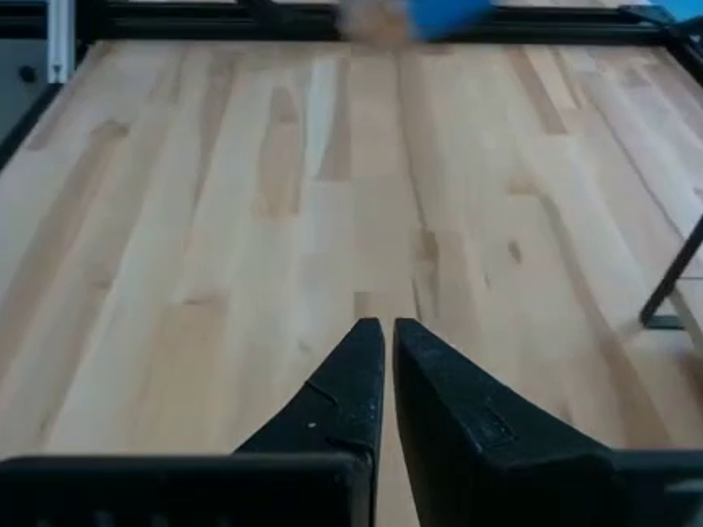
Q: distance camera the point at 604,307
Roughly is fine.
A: The camera is 38cm from the point at 604,307.
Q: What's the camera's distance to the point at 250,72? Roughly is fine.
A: The depth is 61cm.
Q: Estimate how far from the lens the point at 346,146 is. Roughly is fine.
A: It's 51cm away.
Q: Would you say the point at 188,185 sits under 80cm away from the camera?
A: Yes.
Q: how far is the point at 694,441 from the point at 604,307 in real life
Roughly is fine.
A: The distance is about 10cm.
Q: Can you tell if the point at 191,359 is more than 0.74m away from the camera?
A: No.
